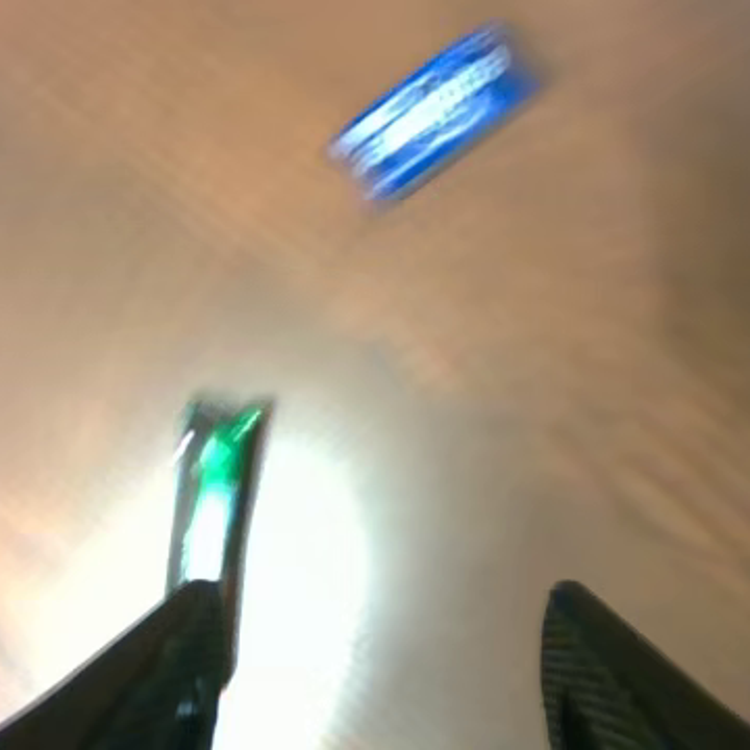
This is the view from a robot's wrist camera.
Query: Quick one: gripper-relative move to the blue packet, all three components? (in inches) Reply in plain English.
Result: Relative to the jaws and in their own frame, the blue packet is 1.7in to the right, 2.2in up and 10.4in forward.
